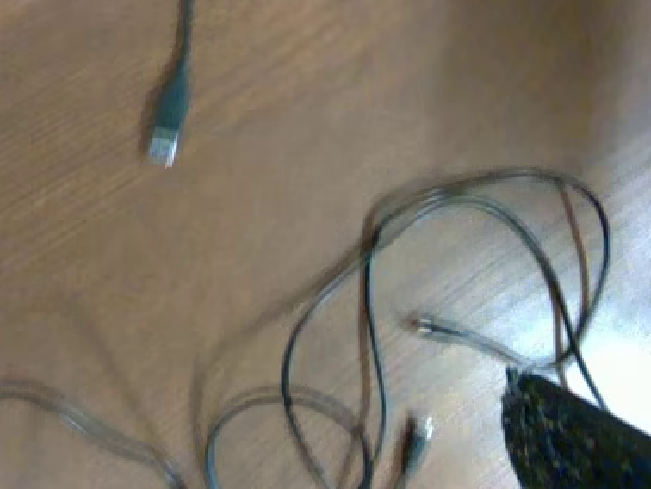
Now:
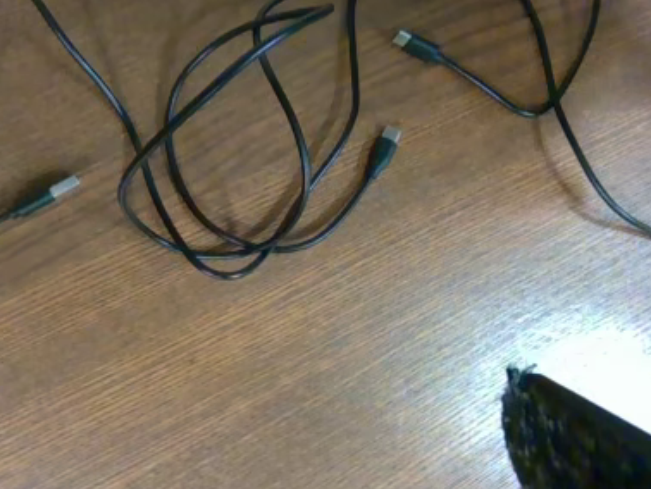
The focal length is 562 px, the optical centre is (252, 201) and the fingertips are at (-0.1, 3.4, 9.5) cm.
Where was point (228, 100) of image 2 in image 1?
[261, 433]
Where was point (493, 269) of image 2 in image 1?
out of view
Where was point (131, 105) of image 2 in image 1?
[172, 456]
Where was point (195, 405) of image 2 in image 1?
out of view
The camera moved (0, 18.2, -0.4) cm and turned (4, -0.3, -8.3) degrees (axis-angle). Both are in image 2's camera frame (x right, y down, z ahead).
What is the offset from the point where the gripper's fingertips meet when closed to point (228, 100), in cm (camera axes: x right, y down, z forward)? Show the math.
Match in image 1: (261, 433)
Lens distortion: small
Corrected for the turn = (261, 433) rotated by (-4, 0.3, 8.3) degrees = (227, 479)
Parallax in y = 479 − 100 = 379 px
Pixels from centre = 479 − 201 = 278 px
Depth = (focal length × move down − pixels from centre × move ahead) ÷ parallax = (562 × 18.2 − 278 × (-0.4)) ÷ 379 = (10228.4 − (-111.2)) ÷ 379 = 10339.6 ÷ 379 = 27.3 cm
Right of the camera = (x − centre x) × depth ÷ focal length = (228 − 252) × 27.3 ÷ 562 = -1.2 cm
Down from the camera = (y − centre y) × depth ÷ focal length = (100 − 201) × 27.3 ÷ 562 = -4.9 cm
From the fingertips = (right, down, depth) − fingertips = (-1.2, -4.9, 27.3) − (-0.1, 3.4, 9.5) = (-1.1, -8.3, 17.8) cm
Would closing now pinch that exact spot? no
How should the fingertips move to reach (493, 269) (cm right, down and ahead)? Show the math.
Match in image 1: out of view, so can't triangulate
Depth by eye ≈ 28.5 cm
Right of the camera = (x − centre x) × depth ÷ focal length = (493 − 252) × 28.5 ÷ 562 = 12.2 cm
Down from the camera = (y − centre y) × depth ÷ focal length = (269 − 201) × 28.5 ÷ 562 = 3.4 cm
From the fingertips = (right, down, depth) − fingertips = (12.2, 3.4, 28.5) − (-0.1, 3.4, 9.5) = (12.3, 0.0, 19.0) cm
Would closing now pinch that exact spot? no
